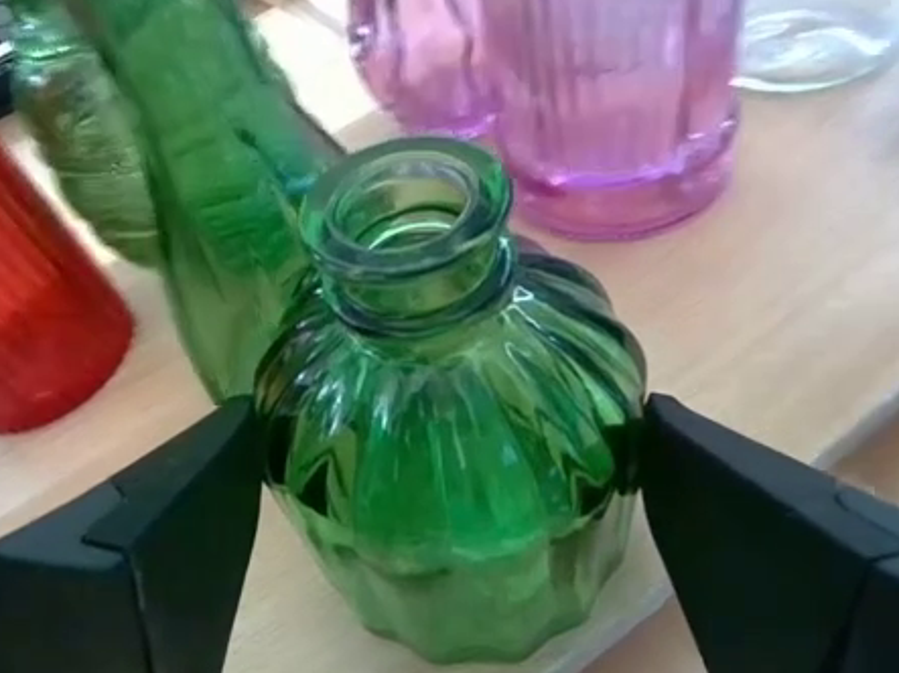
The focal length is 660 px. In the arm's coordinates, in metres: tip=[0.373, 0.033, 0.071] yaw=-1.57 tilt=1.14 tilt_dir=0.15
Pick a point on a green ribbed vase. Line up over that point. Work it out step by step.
Green ribbed vase: pixel (447, 465)
Where the gripper would land: (448, 442)
Error right in the image ~ 0.002 m
Error up in the image ~ -0.014 m
Image right, in the arm's axes = (cos(yaw), sin(yaw)) = (cos(-1.57), sin(-1.57)) = (0.001, -1.000)
Image up, in the arm's axes = (-sin(yaw), cos(yaw)) = (1.000, 0.001)
Move = error right * image right + error up * image up = 0.002 * (0.001, -1.000) + (-0.014) * (1.000, 0.001) = (-0.014, -0.002) m
Target = tip + move = (0.373, 0.033) + (-0.014, -0.002) = (0.359, 0.031) m
Distance to move = sqrt((-0.014)**2 + (-0.002)**2) = 0.014 m
Lined up before the move (within 0.02 m)? 0.014 < 0.02, so yes
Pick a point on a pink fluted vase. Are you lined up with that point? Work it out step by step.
Pink fluted vase: pixel (571, 90)
Where the gripper would land: (448, 442)
Error right in the image ~ 0.037 m
Error up in the image ~ 0.090 m
Image right, in the arm's axes = (cos(yaw), sin(yaw)) = (cos(-1.57), sin(-1.57)) = (0.001, -1.000)
Image up, in the arm's axes = (-sin(yaw), cos(yaw)) = (1.000, 0.001)
Move = error right * image right + error up * image up = 0.037 * (0.001, -1.000) + 0.090 * (1.000, 0.001) = (0.090, -0.037) m
Target = tip + move = (0.373, 0.033) + (0.090, -0.037) = (0.463, -0.004) m
Distance to move = sqrt(0.090**2 + (-0.037)**2) = 0.097 m
Lined up (within 0.02 m)? 0.097 >= 0.02, so no
